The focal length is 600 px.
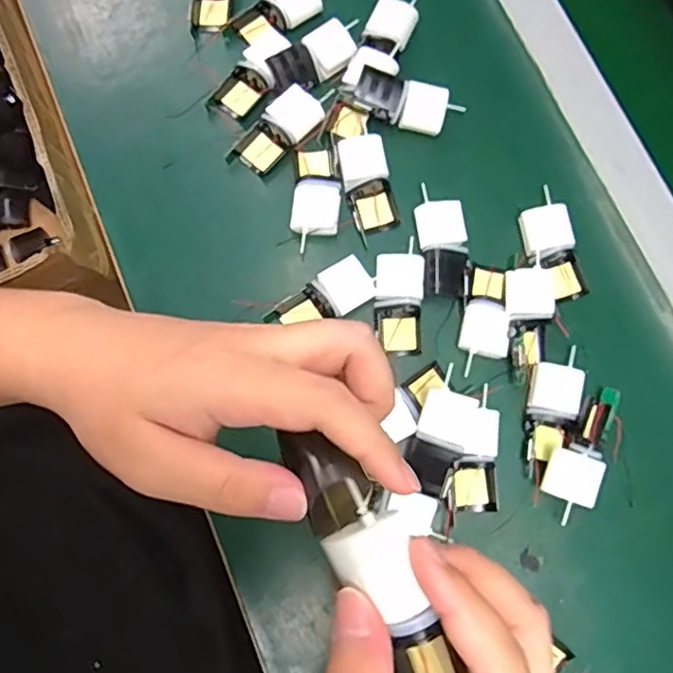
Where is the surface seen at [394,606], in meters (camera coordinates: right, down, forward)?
(0.021, 0.096, 0.214)

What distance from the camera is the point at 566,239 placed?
471 mm

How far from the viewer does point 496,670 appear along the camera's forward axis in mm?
193

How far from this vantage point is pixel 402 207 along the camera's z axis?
0.488 m

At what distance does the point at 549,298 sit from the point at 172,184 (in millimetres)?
312

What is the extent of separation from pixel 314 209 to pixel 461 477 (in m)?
0.237

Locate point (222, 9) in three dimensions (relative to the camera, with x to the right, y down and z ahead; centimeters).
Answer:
(-10.2, -29.2, 53.5)

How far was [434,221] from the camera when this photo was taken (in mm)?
473

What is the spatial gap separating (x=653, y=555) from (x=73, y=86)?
60.6 centimetres

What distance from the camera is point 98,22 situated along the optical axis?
1.727 ft

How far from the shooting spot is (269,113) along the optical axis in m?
0.497

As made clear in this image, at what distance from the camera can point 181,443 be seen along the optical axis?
0.227m

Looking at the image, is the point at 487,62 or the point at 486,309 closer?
the point at 486,309

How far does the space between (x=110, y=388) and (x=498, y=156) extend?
383 mm

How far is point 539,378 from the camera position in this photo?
0.451 metres

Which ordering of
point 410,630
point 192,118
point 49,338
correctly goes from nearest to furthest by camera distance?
point 410,630 < point 49,338 < point 192,118

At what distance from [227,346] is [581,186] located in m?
0.377

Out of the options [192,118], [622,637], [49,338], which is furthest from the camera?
[192,118]

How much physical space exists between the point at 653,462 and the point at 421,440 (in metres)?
0.183

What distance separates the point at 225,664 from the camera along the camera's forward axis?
1.280 ft

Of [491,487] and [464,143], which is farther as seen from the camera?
[464,143]

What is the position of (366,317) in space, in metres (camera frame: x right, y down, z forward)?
(0.024, -0.015, 0.473)

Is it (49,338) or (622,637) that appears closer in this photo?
(49,338)
